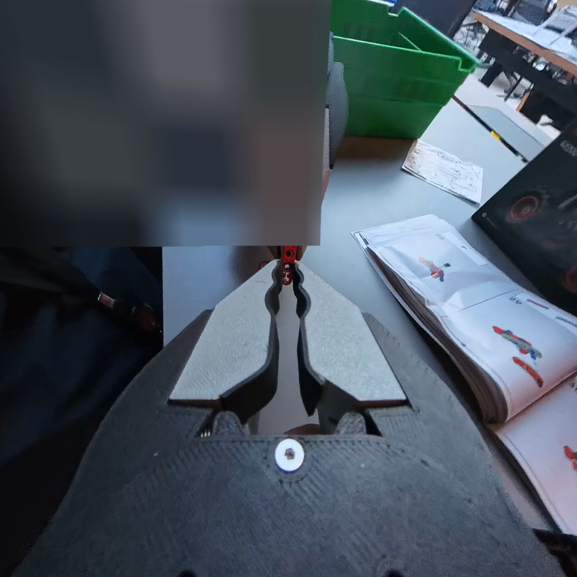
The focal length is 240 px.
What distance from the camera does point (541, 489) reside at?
158 millimetres

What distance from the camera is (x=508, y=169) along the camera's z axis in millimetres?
401

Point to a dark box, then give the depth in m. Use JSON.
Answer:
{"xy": [537, 224], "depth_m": 0.252}

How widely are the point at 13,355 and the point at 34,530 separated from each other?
11.9 cm

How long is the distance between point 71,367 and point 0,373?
3.7 centimetres

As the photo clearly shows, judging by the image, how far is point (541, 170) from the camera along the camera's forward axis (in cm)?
24.1

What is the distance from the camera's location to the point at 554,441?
0.176 meters

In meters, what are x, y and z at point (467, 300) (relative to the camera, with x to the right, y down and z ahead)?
(0.161, 0.010, 0.218)

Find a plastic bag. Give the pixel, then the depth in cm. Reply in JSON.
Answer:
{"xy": [443, 170], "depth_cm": 35.9}

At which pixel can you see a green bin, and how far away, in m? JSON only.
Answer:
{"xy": [393, 84], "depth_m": 0.306}

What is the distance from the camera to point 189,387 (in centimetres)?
6.7

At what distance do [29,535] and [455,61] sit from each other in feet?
1.948

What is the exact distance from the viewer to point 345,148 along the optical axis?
342 mm

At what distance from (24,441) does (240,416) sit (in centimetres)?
18.3

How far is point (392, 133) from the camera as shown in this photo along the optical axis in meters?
0.373

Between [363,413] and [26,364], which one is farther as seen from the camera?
[26,364]

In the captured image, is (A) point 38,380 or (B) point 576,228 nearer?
(A) point 38,380

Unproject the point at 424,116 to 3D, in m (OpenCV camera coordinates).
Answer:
(0.201, -0.254, 0.358)

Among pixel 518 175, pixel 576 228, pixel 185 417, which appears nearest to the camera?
pixel 185 417

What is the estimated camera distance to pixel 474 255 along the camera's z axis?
26.0cm
